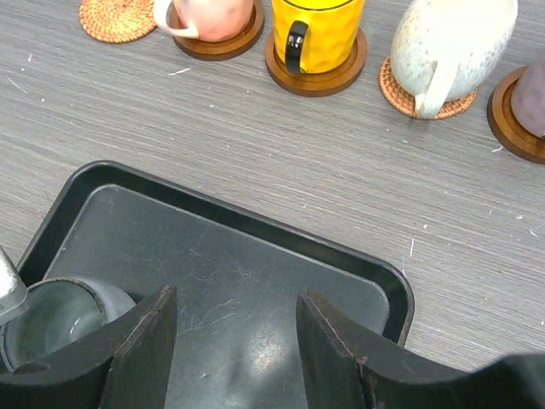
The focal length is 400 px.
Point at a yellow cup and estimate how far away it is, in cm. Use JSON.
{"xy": [315, 30], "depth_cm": 35.8}
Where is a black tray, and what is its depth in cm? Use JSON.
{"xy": [121, 225], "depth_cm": 39.5}
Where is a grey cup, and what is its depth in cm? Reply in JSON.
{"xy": [541, 100], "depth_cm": 34.6}
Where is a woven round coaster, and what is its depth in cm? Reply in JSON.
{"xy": [401, 100], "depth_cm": 40.6}
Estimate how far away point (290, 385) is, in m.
0.337
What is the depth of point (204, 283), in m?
0.371
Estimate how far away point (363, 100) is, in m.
0.416
